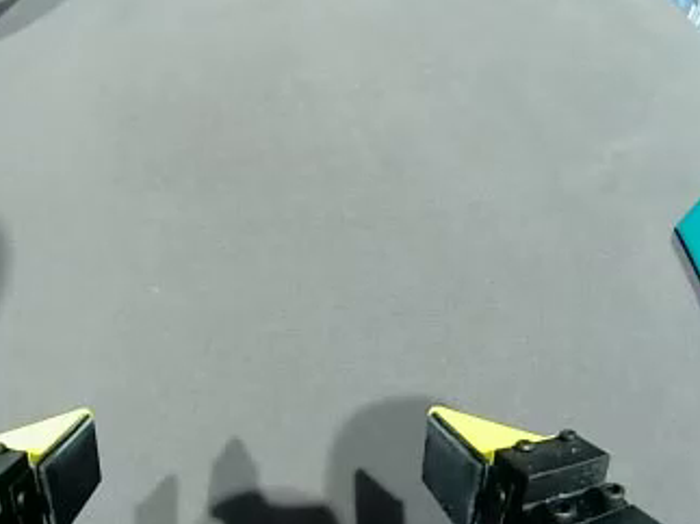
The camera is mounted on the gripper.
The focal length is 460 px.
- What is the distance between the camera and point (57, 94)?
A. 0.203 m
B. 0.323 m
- B
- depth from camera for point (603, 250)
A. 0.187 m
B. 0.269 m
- B
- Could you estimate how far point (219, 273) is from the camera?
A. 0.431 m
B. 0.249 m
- B
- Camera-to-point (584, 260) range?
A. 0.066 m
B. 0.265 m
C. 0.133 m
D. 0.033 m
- B
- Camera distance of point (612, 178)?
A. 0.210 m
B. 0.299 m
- B
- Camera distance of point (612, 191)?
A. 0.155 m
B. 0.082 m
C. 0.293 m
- C
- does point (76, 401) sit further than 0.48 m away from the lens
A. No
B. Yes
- A
